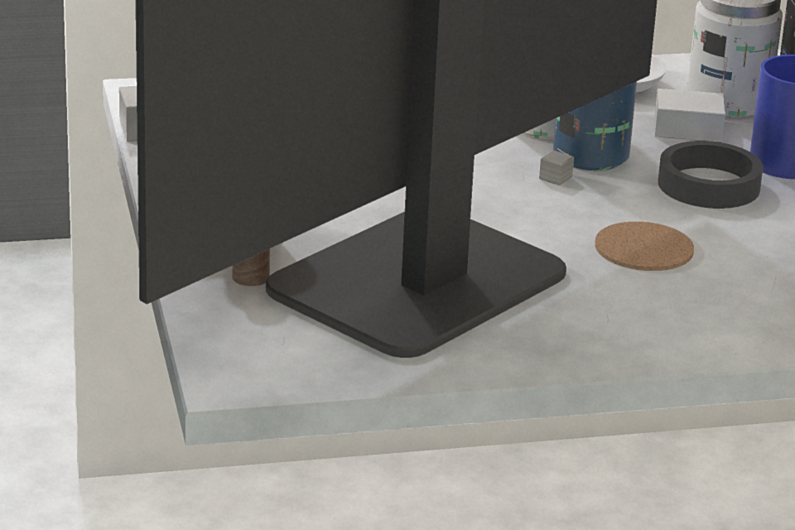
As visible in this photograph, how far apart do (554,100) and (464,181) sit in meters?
0.154

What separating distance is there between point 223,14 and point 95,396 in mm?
1298

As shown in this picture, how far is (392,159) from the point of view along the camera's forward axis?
180.0cm

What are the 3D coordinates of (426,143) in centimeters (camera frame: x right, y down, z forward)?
(2.3, -9.6, 179.2)

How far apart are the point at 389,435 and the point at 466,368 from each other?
1177 millimetres

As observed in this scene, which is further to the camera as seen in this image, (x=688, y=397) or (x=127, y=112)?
(x=127, y=112)

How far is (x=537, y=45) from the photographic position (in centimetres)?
189.9

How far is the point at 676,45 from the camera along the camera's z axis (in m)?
2.759

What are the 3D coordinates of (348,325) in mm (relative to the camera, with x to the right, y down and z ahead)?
(-39, 48, 1803)

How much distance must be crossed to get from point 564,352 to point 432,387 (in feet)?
0.403

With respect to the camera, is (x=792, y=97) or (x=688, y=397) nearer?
(x=688, y=397)

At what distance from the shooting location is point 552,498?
2.874 meters

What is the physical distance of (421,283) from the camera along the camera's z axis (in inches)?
72.77

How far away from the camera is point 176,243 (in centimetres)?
163.7

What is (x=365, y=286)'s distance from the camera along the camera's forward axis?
1.862 meters

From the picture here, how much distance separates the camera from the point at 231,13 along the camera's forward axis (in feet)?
5.241

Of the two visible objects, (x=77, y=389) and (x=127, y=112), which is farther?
(x=77, y=389)
